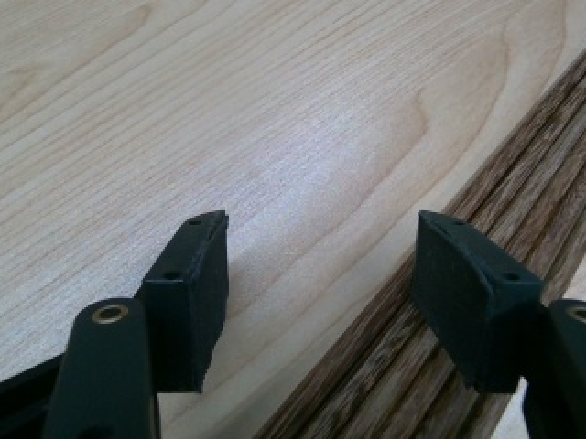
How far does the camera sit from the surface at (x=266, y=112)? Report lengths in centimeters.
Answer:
13.5 cm.
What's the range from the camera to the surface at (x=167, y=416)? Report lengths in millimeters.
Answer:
About 96 mm.
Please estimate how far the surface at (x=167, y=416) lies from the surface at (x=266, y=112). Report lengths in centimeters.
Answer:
Roughly 9.6 cm in a straight line.
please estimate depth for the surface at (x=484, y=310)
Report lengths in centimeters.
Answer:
6.9 cm.
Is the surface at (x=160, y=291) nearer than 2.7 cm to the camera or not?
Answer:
nope
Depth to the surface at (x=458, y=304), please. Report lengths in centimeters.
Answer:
That's 7.7 cm.
